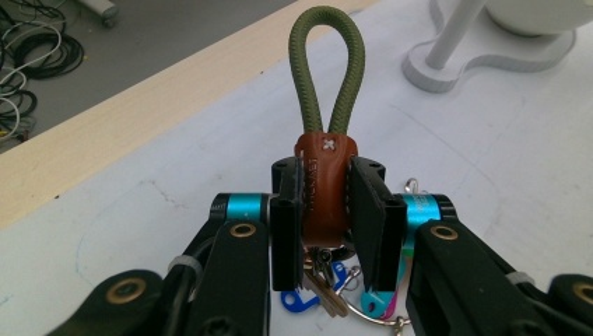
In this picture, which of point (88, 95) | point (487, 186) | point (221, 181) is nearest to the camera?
point (221, 181)

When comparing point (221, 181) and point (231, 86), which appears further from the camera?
point (231, 86)

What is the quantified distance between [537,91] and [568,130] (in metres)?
0.052

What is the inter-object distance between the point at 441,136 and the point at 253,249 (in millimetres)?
267

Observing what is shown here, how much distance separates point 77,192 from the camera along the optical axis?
22.4 cm

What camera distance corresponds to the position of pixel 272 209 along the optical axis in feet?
0.245

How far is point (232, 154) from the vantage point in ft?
0.823

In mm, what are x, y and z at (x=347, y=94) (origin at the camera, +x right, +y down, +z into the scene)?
(19, -26, 109)

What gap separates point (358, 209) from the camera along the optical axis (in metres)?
0.087

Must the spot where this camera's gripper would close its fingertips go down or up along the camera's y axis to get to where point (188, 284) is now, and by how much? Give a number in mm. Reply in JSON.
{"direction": "down", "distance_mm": 16}

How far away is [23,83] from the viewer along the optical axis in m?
1.008

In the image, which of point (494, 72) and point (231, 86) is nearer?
point (231, 86)

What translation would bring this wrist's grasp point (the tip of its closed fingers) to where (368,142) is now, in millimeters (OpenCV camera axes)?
(54, -29, 157)

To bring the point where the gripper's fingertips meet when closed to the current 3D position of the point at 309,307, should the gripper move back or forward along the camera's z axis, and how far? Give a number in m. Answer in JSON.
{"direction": "forward", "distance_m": 0.086}

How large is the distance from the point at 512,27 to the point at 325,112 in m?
0.242

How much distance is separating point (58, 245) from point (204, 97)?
16.9 cm

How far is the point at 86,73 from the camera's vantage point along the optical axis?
1.054m

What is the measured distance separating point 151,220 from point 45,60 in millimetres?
1217

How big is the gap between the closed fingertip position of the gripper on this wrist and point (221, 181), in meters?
0.144

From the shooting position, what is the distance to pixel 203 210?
0.741 feet

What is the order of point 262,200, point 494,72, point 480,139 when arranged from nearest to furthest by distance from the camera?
point 262,200 → point 480,139 → point 494,72

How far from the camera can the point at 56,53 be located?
1078 millimetres

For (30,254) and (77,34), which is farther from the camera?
(77,34)

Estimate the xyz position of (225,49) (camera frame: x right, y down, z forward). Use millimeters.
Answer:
(-76, -129, 333)

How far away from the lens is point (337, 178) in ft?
0.316

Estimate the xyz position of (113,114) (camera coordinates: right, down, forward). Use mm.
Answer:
(-167, -48, 277)

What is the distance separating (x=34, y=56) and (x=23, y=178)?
3.813ft
